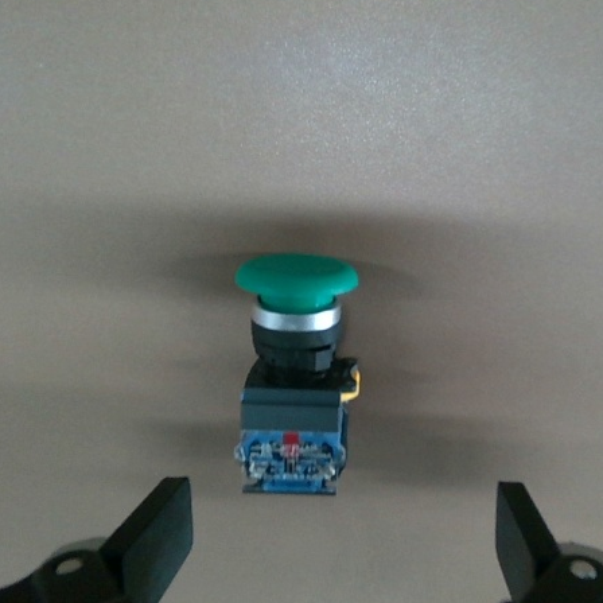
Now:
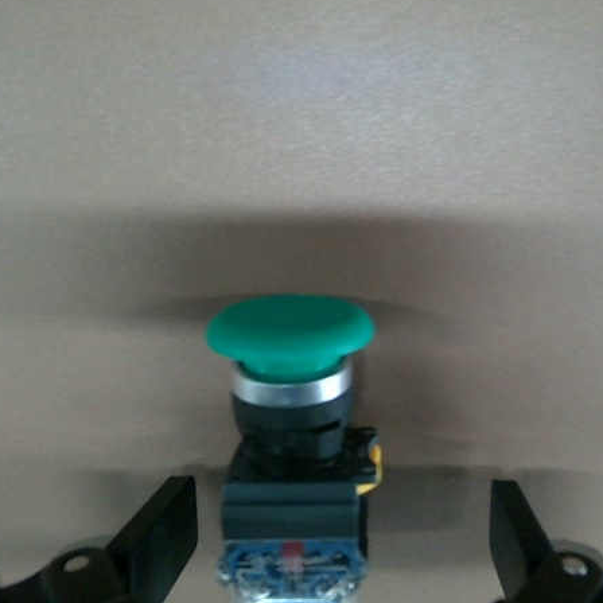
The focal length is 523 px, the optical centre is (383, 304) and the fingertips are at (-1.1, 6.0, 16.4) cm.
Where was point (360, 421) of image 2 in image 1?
[344, 354]
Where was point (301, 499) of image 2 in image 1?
[299, 402]
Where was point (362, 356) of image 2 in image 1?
[349, 309]
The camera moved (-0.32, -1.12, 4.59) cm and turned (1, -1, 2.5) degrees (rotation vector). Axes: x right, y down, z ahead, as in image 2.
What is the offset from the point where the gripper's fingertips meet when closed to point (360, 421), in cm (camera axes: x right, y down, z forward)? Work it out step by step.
Same point in image 1: (344, 354)
Lens distortion: small
Corrected for the turn = (344, 354) rotated by (-1, 1, -2.5) degrees = (356, 365)
Disparity in y = 365 - 421 = -56 px
Pixels from centre = 365 - 304 = 61 px
Depth = (focal length * move down - pixels from centre * move ahead) / disparity = (523 * (-1.12) - 61 * 4.59) / (-56) = (-585.76 - 279.99) / (-56) = -865.75 / (-56) = 15.5 cm
Right of the camera = (x - centre x) * depth / focal length = (360 - 383) * 15.5 / 523 = -0.7 cm
Down from the camera = (y - centre y) * depth / focal length = (421 - 304) * 15.5 / 523 = 3.5 cm
From the fingertips = (right, down, depth) - fingertips = (-0.7, 3.5, 15.5) - (-1.1, 6.0, 16.4) = (0.4, -2.5, -0.9) cm
Is that point where the fingertips would close? no
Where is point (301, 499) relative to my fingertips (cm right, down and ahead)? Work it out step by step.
Same point in image 1: (299, 402)
Lens distortion: small
Corrected for the turn = (299, 402) rotated by (-1, 1, -2.5) degrees = (313, 415)
Disparity in y = 415 - 499 = -84 px
Pixels from centre = 415 - 304 = 111 px
Depth = (focal length * move down - pixels from centre * move ahead) / disparity = (523 * (-1.12) - 111 * 4.59) / (-84) = (-585.76 - 509.49) / (-84) = -1095.25 / (-84) = 13.0 cm
Right of the camera = (x - centre x) * depth / focal length = (301 - 383) * 13.0 / 523 = -2.0 cm
Down from the camera = (y - centre y) * depth / focal length = (499 - 304) * 13.0 / 523 = 4.8 cm
From the fingertips = (right, down, depth) - fingertips = (-2.0, 4.8, 13.0) - (-1.1, 6.0, 16.4) = (-0.9, -1.2, -3.4) cm
Is that point where the fingertips would close? maybe
